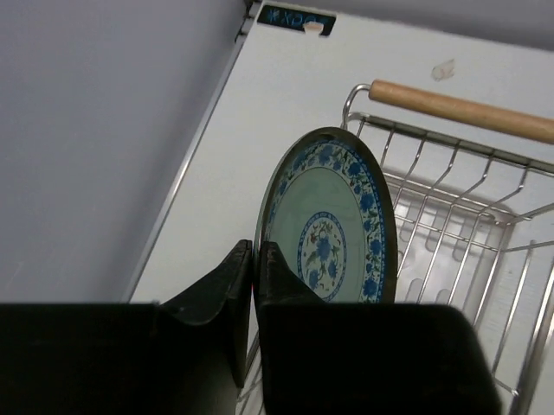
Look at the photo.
Prompt: Checking: how far is the surface at (299, 194) from my camera right now?
(a) 187 millimeters
(b) 378 millimeters
(c) 93 millimeters
(d) 46 millimeters
Response: (a) 187 millimeters

Prompt: Checking: how far is the surface at (454, 166) from my camera right now?
(a) 179 millimeters
(b) 382 millimeters
Response: (b) 382 millimeters

Prompt: Checking: how far is the surface at (545, 303) from my camera right now?
(a) 225 millimeters
(b) 1023 millimeters
(c) 479 millimeters
(d) 105 millimeters
Response: (a) 225 millimeters

Prompt: Checking: how far is the surface at (270, 239) from my camera right now?
(a) 161 millimeters
(b) 113 millimeters
(c) 329 millimeters
(d) 230 millimeters
Response: (a) 161 millimeters

Prompt: Checking: how far is the surface at (124, 50) from my camera right now?
(a) 599 millimeters
(b) 359 millimeters
Response: (b) 359 millimeters

Prompt: Checking: how far is the surface at (228, 377) from my camera right now?
(a) 38 millimeters
(b) 259 millimeters
(c) 72 millimeters
(d) 137 millimeters
Response: (c) 72 millimeters

Prompt: What depth does the camera see the surface at (436, 271) at?
(a) 358 millimeters
(b) 561 millimeters
Response: (a) 358 millimeters

Prompt: Measure the surface at (454, 166) to the surface at (124, 50), straight line.
(a) 82 millimeters
(b) 384 millimeters
(c) 229 millimeters
(d) 137 millimeters
Response: (b) 384 millimeters

